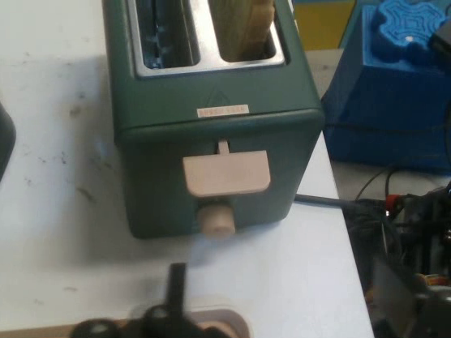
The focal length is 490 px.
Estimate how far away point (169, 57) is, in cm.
41.7
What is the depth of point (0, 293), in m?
0.39
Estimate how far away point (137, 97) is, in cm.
29.0
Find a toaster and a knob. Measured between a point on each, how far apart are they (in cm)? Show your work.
Toaster: at (174, 154), depth ≈ 29.7 cm
Knob: at (216, 218), depth ≈ 35.3 cm
Difference across the image ≈ 5.0 cm
Depth difference = 35.3 - 29.7 = 5.6 cm
Straight-line distance = √(difference across the image² + depth difference²) = √(5.0² + 5.6²) = 7.5 cm
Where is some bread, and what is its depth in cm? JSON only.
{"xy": [244, 24], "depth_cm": 31.9}
